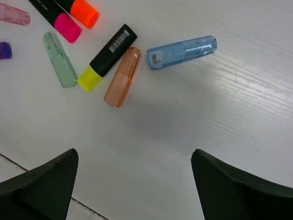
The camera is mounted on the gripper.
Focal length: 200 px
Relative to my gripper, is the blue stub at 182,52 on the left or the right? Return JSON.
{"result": "right"}

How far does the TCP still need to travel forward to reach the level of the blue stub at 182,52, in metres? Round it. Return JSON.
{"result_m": 0.14}

